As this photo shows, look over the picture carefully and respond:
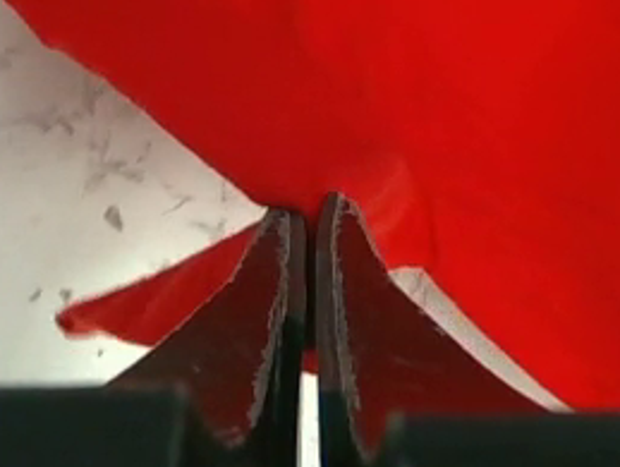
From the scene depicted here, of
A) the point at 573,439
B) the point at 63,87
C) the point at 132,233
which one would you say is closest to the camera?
the point at 573,439

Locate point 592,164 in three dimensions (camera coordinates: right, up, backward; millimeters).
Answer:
(156, 39, -517)

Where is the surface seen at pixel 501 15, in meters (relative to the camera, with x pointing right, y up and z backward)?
(0.098, 0.111, -0.469)

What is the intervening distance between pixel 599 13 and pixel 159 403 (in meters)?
0.523

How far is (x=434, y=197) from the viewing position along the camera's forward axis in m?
0.437

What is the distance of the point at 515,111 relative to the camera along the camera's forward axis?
0.481 meters

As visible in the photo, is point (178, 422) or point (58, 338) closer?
point (178, 422)

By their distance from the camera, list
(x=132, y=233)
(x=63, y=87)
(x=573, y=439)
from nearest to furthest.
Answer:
(x=573, y=439) < (x=63, y=87) < (x=132, y=233)

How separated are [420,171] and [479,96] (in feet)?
0.206

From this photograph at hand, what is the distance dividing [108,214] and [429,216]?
0.491 feet

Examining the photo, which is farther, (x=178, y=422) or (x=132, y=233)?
(x=132, y=233)

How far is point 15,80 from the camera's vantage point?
334 mm

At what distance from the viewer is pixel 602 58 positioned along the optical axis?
51.7 cm

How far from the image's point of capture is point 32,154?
13.45 inches

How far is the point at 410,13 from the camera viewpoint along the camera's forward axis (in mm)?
432

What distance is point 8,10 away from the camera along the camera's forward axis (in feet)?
1.083

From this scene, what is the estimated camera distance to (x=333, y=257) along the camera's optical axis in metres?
0.115

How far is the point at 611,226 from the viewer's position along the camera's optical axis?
0.522 meters

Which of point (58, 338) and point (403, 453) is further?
point (58, 338)

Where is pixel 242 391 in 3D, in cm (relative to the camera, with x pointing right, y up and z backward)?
(-0.5, -1.2, -7.8)

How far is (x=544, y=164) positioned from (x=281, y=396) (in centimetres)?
43.6

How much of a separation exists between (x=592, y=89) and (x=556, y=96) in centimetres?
3.0

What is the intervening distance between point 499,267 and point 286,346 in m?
0.383
